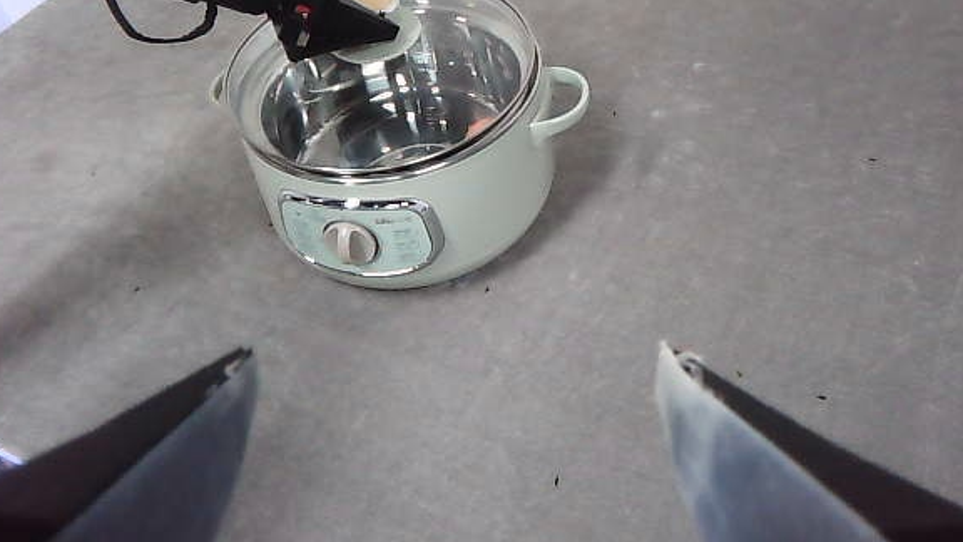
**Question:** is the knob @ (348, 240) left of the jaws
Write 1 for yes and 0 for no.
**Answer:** 1

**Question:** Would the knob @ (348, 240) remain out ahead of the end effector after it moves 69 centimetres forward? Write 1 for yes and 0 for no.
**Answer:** 0

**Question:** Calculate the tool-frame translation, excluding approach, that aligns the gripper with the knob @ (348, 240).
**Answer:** left 8.5 centimetres and down 13.1 centimetres

